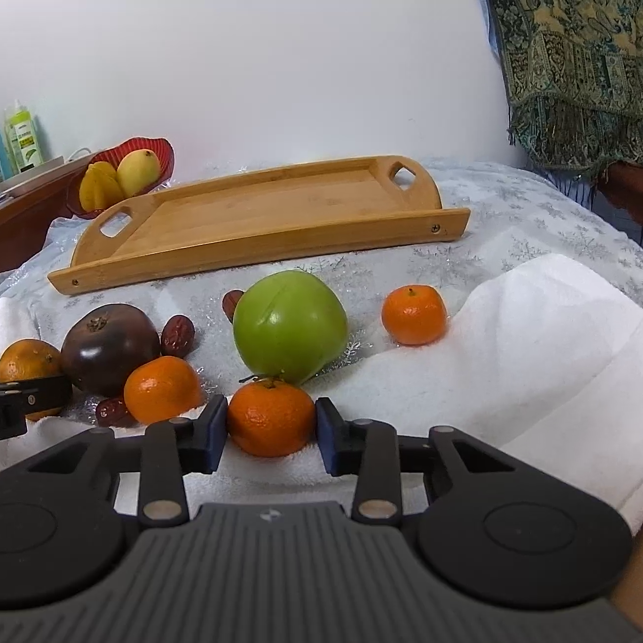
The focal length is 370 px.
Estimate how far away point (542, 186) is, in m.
0.408
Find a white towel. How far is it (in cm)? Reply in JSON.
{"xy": [548, 356], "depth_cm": 15.5}
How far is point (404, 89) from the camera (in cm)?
61.1
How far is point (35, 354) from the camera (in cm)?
19.0
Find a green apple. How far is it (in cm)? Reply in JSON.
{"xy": [291, 327], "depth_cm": 16.1}
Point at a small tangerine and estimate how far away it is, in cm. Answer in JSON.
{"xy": [271, 418], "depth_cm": 13.0}
